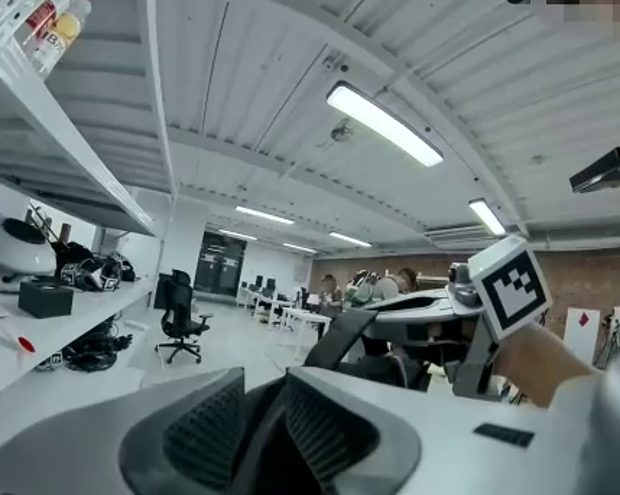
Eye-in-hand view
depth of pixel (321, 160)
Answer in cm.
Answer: Roughly 325.0 cm from the viewpoint.
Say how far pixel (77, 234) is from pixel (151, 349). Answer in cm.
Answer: Just about 335.6 cm.
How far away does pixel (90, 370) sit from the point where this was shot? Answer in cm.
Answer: I'd estimate 63.9 cm.
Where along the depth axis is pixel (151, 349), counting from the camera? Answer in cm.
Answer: It's 239.4 cm away.
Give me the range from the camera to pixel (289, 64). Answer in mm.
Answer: Close to 1623 mm.
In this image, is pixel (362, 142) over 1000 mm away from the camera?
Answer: Yes
